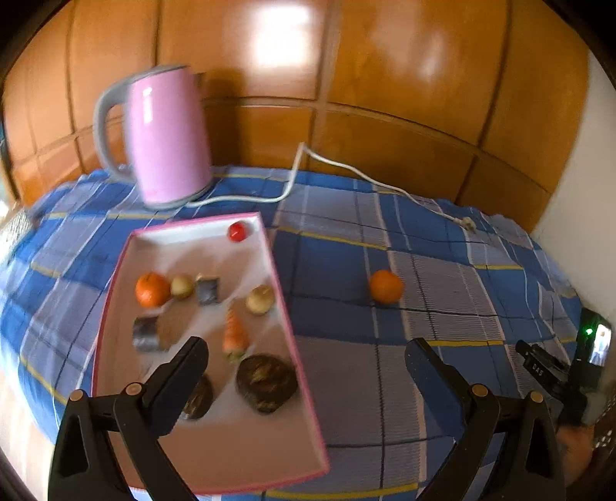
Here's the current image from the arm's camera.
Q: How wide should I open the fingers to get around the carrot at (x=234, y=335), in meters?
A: 0.023
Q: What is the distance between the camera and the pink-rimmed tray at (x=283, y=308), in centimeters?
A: 20.7
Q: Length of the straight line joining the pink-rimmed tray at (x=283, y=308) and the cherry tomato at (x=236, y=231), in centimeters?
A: 13.7
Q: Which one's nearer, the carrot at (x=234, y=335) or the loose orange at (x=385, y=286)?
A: carrot
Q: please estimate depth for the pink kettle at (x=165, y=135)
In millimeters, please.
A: 268
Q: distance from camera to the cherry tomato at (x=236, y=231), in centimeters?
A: 29.2
